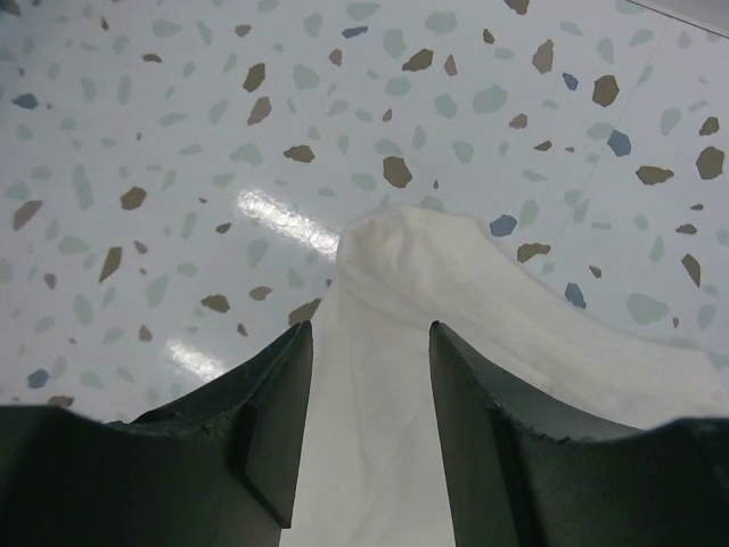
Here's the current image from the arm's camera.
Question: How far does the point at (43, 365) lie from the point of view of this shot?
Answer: 294 mm

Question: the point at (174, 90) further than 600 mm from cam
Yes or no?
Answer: no

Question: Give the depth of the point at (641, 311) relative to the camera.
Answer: 249 mm

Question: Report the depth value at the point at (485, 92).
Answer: 268 mm

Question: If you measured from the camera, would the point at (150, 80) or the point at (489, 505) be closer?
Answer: the point at (489, 505)

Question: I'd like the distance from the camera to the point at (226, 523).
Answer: 68 mm

